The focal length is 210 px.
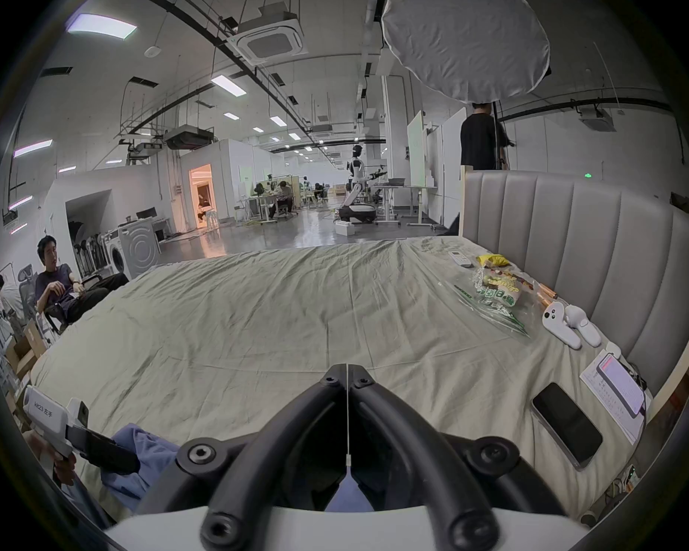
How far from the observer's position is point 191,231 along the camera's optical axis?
5704mm

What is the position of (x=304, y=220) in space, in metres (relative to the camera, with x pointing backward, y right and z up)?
(-4.933, -0.967, 1.318)

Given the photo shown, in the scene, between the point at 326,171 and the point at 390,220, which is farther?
the point at 326,171

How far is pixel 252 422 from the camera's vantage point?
23.5cm

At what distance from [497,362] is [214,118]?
27.907 feet

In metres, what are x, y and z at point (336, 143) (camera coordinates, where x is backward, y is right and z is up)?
(-6.380, -0.306, 4.534)

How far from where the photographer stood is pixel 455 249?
816mm

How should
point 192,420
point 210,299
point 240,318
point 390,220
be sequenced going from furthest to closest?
point 390,220, point 210,299, point 240,318, point 192,420

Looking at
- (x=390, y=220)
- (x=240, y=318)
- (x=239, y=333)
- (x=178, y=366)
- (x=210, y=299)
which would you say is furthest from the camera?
(x=390, y=220)

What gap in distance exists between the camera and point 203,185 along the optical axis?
5899 mm

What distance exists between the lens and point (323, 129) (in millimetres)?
6442

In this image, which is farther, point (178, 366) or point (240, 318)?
point (240, 318)

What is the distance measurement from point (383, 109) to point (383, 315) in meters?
7.427

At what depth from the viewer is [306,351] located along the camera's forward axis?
37.2 centimetres

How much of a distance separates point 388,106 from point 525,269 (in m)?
6.067

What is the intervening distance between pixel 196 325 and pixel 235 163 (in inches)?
291.97

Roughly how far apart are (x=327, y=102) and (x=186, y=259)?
6666 millimetres

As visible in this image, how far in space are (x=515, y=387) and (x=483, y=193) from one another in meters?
0.809

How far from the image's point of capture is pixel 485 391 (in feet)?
0.799

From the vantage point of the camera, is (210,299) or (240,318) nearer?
(240,318)

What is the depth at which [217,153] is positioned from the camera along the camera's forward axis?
5462mm

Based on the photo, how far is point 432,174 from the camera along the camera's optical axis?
10.972 ft

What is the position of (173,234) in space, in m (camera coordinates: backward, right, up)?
(-5.421, -5.674, 1.358)
